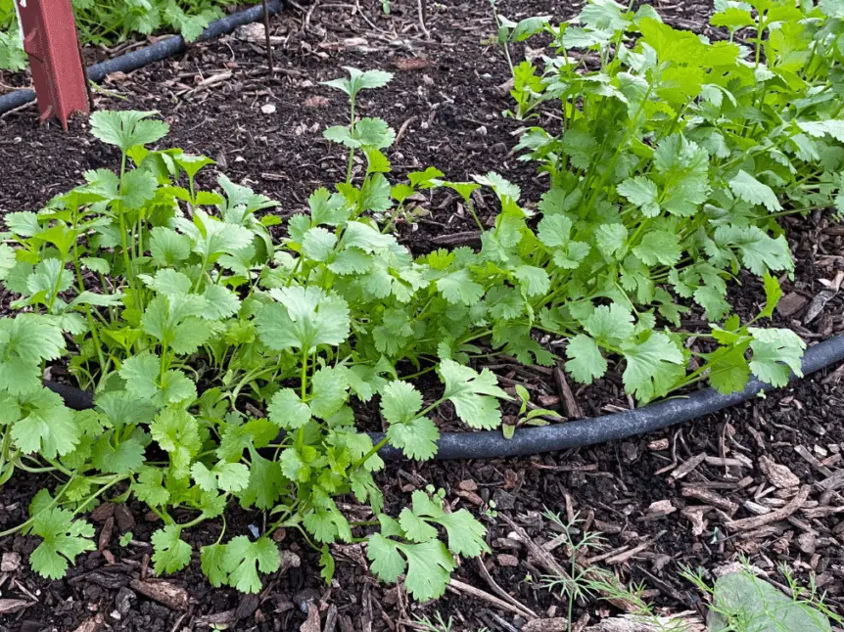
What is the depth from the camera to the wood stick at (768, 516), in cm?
77.0
